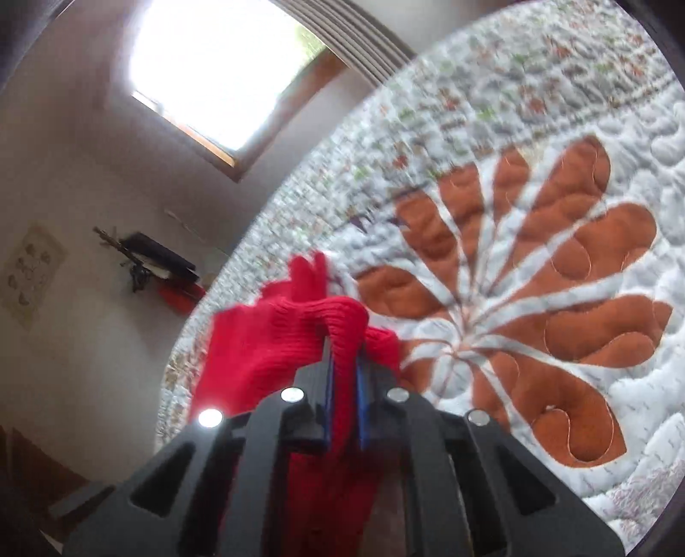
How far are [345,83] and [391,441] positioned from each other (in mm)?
1846

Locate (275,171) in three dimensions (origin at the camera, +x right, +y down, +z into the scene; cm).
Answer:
(-57.9, -91.3, 200.8)

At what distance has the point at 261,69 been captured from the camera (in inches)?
54.09

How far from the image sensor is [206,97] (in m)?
1.54

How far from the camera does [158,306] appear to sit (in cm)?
208.2

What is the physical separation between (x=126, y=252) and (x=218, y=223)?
1.07 metres

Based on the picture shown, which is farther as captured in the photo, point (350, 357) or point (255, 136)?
point (255, 136)

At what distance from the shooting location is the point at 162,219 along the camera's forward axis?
92.03 inches

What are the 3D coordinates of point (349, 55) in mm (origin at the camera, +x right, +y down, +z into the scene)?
(31, -1284, 1094)

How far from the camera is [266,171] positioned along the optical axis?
2.01 metres

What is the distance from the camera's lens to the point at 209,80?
55.82 inches

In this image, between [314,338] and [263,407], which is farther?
[314,338]

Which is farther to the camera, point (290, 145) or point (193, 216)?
point (193, 216)

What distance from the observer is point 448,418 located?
68mm

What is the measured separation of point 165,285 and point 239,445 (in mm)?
2507

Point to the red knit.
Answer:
(265, 343)

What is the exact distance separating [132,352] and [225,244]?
1586 mm

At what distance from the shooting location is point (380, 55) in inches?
41.79
